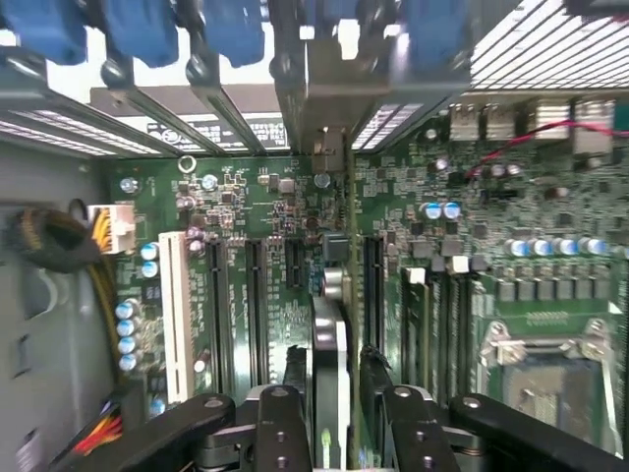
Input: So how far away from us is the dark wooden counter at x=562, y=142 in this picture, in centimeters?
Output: No dark wooden counter in view, so I can't say.
Input: Determine whether the surface at x=275, y=356 is positioned at a distance of less than 45 cm from the camera. Yes or no?
Output: Yes.
